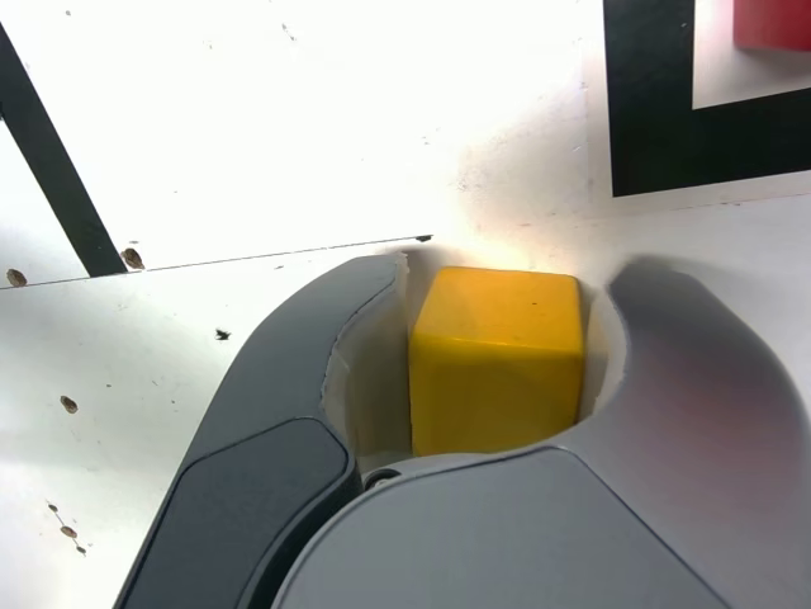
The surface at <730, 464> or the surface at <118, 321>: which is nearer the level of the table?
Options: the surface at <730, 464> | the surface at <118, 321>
the surface at <118, 321>
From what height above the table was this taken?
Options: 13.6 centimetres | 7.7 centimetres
13.6 centimetres
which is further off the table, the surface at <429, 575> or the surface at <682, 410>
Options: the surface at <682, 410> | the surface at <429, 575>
the surface at <429, 575>
